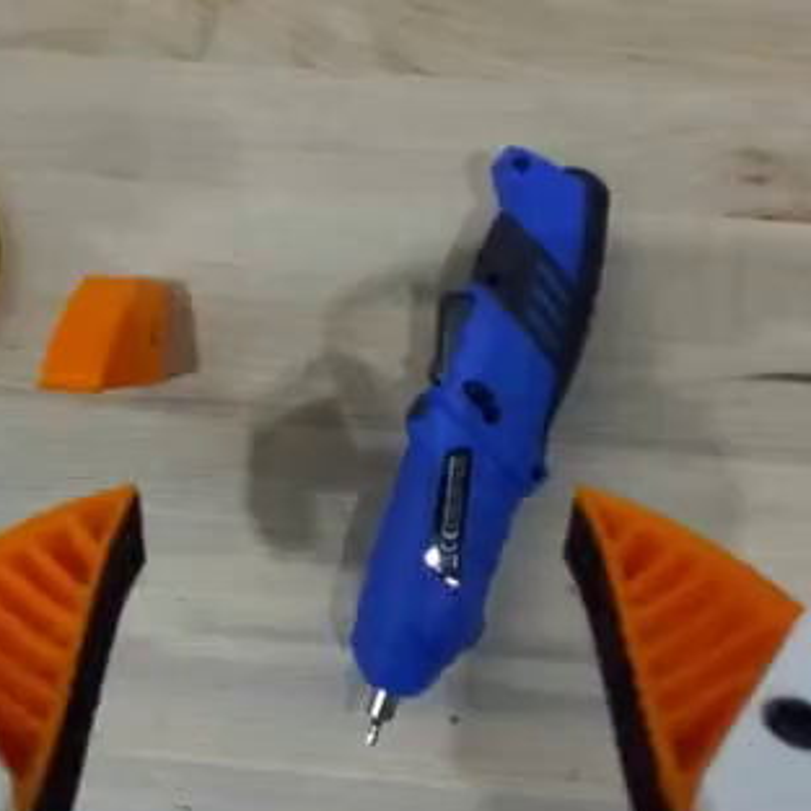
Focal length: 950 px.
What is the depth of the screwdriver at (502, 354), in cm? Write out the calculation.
Real size ≈ 20.5 cm
Edges: (397, 704), (560, 165)
Size in pixels = √((560 - 397)² + (704 - 165)²) = 563 px
Depth = focal length · real size / size in pixels = 950 · 20.5 / 563 = 34.6 cm
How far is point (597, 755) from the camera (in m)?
0.39
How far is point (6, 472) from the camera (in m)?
0.39
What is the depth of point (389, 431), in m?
0.38
